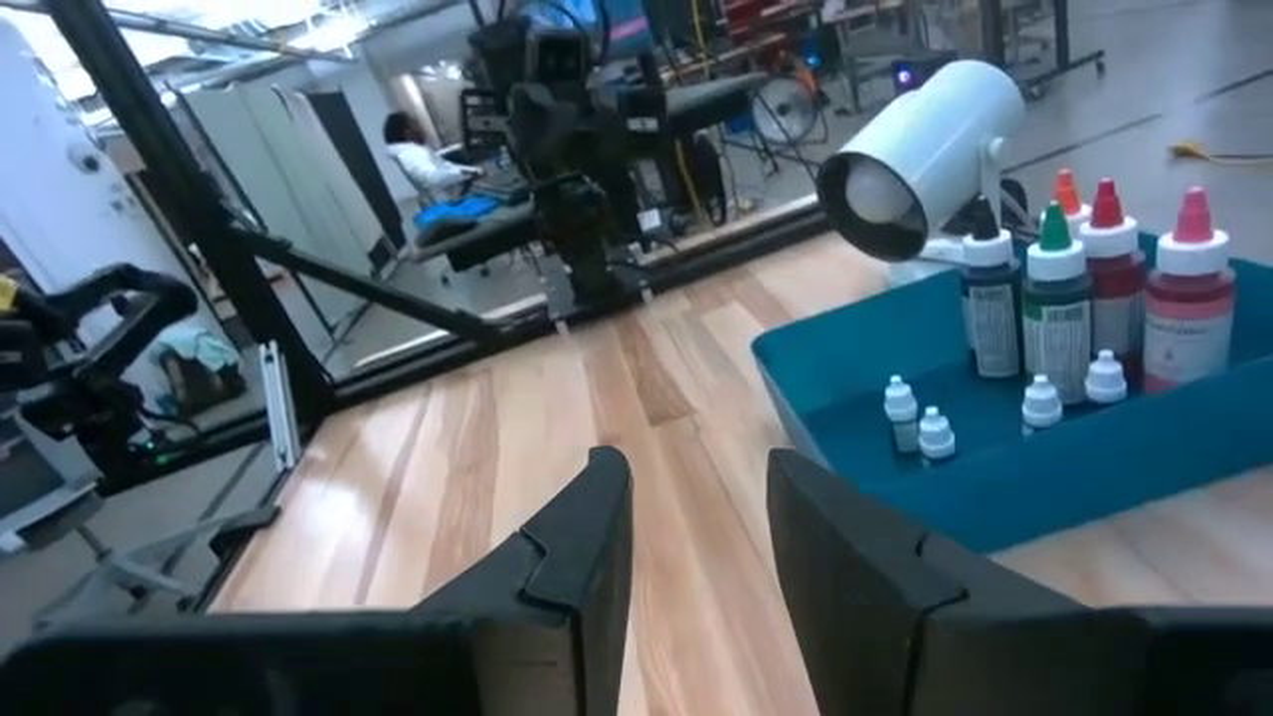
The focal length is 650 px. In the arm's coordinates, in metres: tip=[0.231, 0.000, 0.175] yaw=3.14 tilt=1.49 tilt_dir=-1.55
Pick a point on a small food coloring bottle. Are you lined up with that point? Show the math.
Small food coloring bottle: at (1106, 235)
Going straight down, the gripper lands: below the picture
Offset right in the picture ~ 0.231 m
Offset up in the picture ~ 0.252 m
Picture right, in the arm's axes = (cos(yaw), sin(yaw)) = (cos(3.14), sin(3.14)) = (-1.000, 0.002)
Picture up, in the arm's axes = (-sin(yaw), cos(yaw)) = (-0.002, -1.000)
Move = offset right * picture right + offset up * picture up = 0.231 * (-1.000, 0.002) + 0.252 * (-0.002, -1.000) = (-0.232, -0.252) m
Target = tip + move = (0.231, 0.000) + (-0.232, -0.252) = (-0.001, -0.252) m
Distance to move = sqrt((-0.232)**2 + (-0.252)**2) = 0.343 m
Lined up (within 0.02 m)? 0.343 >= 0.02, so no
